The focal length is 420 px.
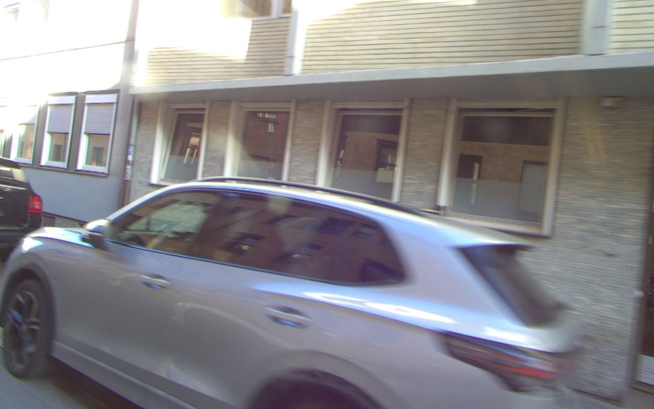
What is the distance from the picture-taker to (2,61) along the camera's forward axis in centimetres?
1129

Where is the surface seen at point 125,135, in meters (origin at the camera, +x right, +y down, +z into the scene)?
(-4.03, -1.32, 8.29)

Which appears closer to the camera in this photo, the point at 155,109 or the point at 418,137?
the point at 418,137

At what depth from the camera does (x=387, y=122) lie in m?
8.08

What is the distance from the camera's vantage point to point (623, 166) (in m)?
4.37

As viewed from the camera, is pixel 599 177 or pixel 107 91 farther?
pixel 107 91

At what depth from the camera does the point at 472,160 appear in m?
10.3

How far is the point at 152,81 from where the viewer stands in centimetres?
761

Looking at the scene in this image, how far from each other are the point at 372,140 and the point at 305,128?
7.07 feet

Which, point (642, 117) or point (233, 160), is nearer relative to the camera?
point (642, 117)

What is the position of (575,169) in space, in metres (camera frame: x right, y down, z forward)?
(2.72, -0.36, 4.56)

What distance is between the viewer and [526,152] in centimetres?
523

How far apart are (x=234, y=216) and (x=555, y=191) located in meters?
3.82

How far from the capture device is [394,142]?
349 inches

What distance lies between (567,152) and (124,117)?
777 centimetres

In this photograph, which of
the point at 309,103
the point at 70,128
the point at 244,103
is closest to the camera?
the point at 309,103

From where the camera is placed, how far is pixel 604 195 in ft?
14.5

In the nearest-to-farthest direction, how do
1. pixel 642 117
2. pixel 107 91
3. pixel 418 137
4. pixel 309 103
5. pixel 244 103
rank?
1. pixel 642 117
2. pixel 418 137
3. pixel 309 103
4. pixel 244 103
5. pixel 107 91

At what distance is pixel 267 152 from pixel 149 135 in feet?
12.3

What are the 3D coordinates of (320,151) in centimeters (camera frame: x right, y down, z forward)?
(-9, -73, 603)

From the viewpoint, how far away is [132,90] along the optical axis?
754cm

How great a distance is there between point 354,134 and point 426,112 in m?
1.29

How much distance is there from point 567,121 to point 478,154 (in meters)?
5.61
